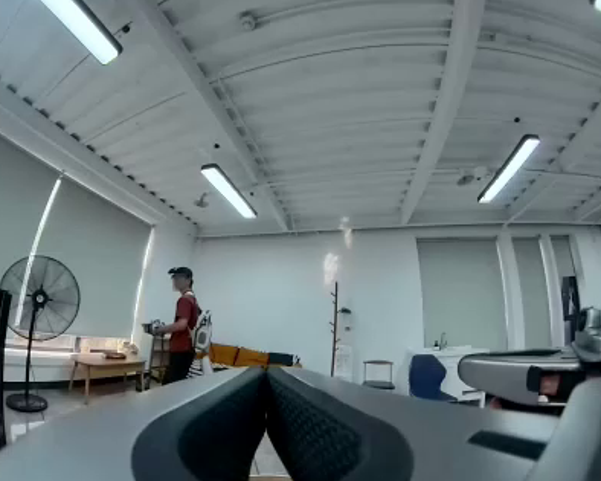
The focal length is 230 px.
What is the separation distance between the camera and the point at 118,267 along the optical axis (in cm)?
276.0

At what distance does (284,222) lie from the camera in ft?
12.007

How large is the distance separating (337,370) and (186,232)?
352.2cm

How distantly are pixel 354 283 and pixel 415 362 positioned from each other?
1521 mm

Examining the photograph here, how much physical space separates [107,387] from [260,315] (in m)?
2.511

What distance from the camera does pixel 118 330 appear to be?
2.623m

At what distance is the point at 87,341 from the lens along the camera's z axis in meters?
2.116

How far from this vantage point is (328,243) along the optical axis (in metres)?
3.889

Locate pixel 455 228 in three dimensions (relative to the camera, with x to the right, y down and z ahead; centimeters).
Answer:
(257.9, -21.7, 357.6)

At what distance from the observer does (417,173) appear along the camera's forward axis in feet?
8.434

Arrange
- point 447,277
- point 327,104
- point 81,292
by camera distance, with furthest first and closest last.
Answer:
point 447,277, point 81,292, point 327,104

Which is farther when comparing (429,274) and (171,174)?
(429,274)

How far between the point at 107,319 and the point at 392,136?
4.244m

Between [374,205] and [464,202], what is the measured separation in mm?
1387

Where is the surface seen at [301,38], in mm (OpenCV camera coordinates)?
(53, -1382, 1314)

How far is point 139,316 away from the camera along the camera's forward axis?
2.974 meters

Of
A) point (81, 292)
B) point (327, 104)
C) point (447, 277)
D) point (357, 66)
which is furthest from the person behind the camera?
point (447, 277)

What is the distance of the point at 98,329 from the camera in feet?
7.549

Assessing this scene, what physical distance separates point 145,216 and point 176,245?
0.818m

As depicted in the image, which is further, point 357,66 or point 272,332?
point 272,332

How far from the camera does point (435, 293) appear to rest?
3.352 m

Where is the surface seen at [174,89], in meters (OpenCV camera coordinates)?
(-1.023, -1.315, 1.587)

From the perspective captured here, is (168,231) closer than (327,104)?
No
